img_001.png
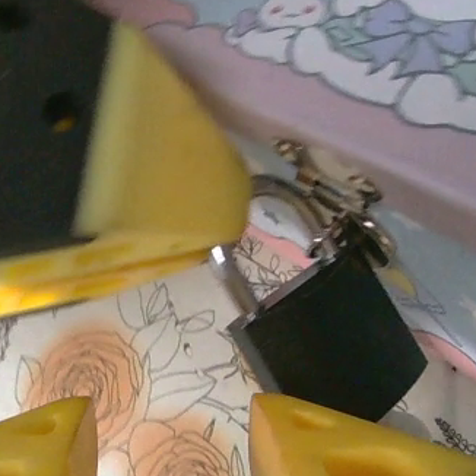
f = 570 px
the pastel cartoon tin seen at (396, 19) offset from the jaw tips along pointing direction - 3 cm
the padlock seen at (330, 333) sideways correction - 3 cm right
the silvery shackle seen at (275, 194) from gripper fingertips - 5 cm
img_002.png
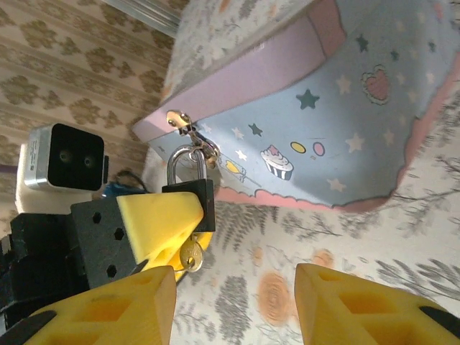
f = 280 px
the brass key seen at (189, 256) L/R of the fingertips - left
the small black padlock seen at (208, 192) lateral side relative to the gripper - left
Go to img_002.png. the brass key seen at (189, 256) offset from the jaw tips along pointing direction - 5 cm
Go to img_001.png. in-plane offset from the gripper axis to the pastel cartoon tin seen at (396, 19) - 4 cm right; 6 cm up
